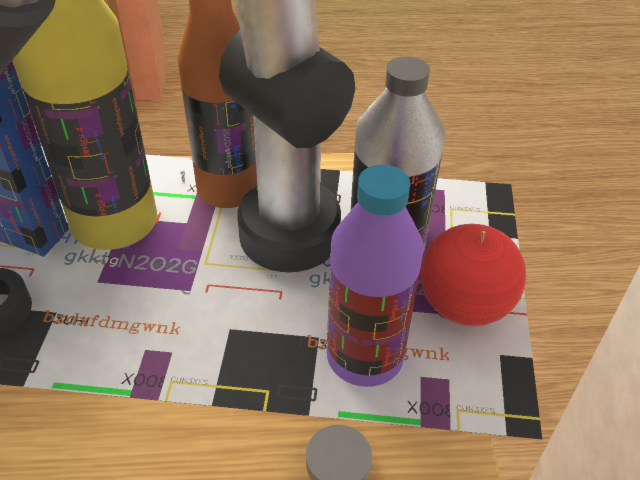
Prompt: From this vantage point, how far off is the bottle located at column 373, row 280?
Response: 433 millimeters, roughly.

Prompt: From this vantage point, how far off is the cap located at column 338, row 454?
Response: 470 millimeters, roughly.

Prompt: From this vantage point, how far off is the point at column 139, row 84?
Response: 2141 millimeters, roughly.

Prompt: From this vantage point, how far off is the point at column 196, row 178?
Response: 639 millimeters, roughly.

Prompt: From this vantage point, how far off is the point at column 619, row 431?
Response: 938 millimeters, roughly.

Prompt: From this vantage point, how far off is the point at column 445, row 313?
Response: 533 millimeters, roughly.

